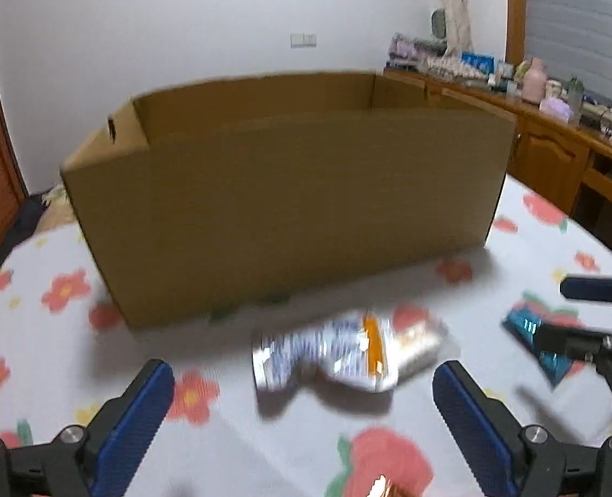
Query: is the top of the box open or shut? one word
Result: Open
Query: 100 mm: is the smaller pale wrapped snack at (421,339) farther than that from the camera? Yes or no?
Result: yes
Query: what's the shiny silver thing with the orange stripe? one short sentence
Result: It's a wrapped packet, probably a snack.
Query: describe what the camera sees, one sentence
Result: A cardboard box and some shiny wrapped items sit on a floral tablecloth between gripper fingers, with a cluttered wooden counter in the background.
